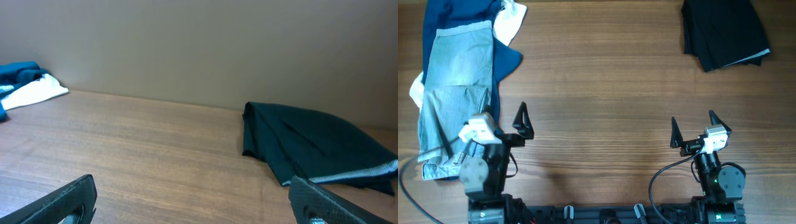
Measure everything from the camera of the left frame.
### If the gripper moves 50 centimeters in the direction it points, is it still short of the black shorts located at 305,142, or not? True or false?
False

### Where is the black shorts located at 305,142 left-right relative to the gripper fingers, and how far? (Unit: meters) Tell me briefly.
Measured left/right from the fingertips, the black shorts located at 305,142 sits 0.223 meters right.

